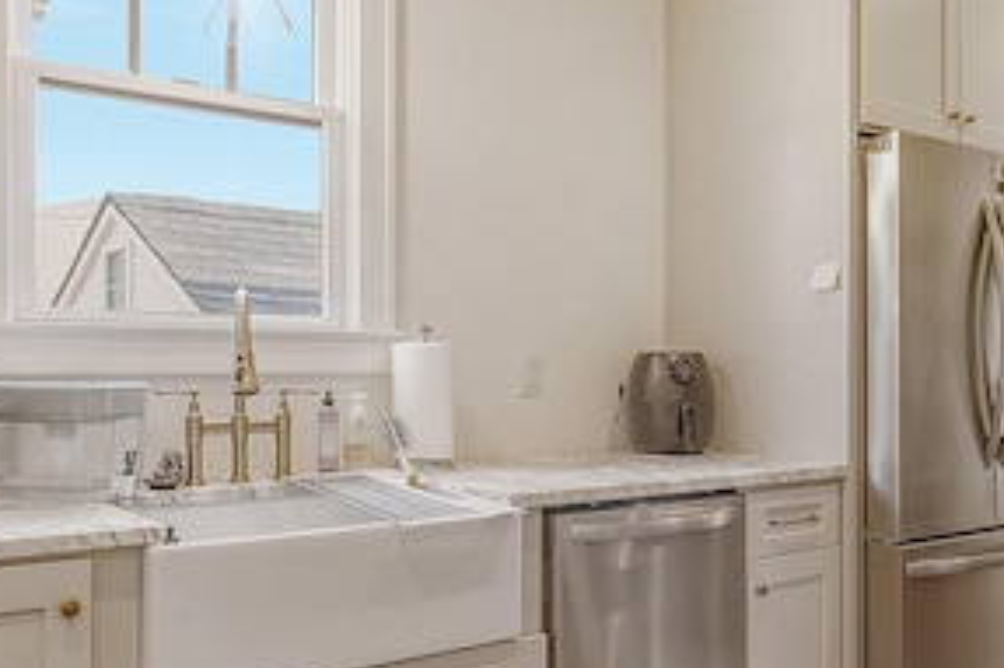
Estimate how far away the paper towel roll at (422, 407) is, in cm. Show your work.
Opposite edges: (424, 336), (424, 462)
Physical span ≈ 31.2 cm
Span in pixels = 462 - 336 = 126 px
Focal length ≈ 1070 px
Distance from the camera = focal length × physical span / span in pixels = 1070 × 31.2 / 126 = 265.0 cm
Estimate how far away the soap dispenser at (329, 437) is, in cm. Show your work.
Opposite edges: (329, 390), (329, 473)
Physical span ≈ 20.5 cm
Span in pixels = 473 - 390 = 83 px
Distance from the camera = focal length × physical span / span in pixels = 1070 × 20.5 / 83 = 264.3 cm
